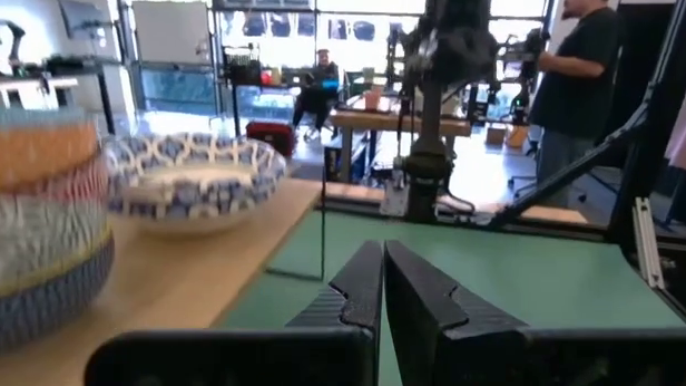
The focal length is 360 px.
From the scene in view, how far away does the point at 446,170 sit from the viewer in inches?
27.70

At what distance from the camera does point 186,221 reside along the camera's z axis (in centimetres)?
31.6

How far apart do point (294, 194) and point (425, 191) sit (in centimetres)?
34.6

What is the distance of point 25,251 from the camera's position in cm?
18.4

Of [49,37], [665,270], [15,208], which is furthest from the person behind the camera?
[49,37]

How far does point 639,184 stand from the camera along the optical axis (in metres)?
0.66

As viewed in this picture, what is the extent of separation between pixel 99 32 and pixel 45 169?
14.966ft

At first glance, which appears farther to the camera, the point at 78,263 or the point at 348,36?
the point at 348,36

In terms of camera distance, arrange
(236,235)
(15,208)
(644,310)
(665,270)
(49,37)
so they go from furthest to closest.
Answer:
(49,37)
(665,270)
(644,310)
(236,235)
(15,208)

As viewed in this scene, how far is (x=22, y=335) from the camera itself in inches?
8.01

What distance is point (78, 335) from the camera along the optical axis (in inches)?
9.04

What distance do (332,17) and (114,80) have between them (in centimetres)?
257.1

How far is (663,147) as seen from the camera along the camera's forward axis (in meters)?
0.64

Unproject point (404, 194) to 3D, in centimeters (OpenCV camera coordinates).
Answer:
(13.9, 0.4, 81.2)

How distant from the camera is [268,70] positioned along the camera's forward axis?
172.48 inches

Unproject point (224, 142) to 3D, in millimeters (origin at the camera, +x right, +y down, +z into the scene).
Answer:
(-149, -64, 455)

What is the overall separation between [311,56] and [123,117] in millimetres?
2304

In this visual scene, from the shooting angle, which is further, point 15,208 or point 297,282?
point 297,282

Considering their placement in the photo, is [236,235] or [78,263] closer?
[78,263]

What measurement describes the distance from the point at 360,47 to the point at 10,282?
441.1cm

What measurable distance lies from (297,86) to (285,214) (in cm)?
410.6

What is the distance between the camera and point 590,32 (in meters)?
1.81

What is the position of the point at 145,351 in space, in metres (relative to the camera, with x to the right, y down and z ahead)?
(-0.019, 0.016, 0.035)
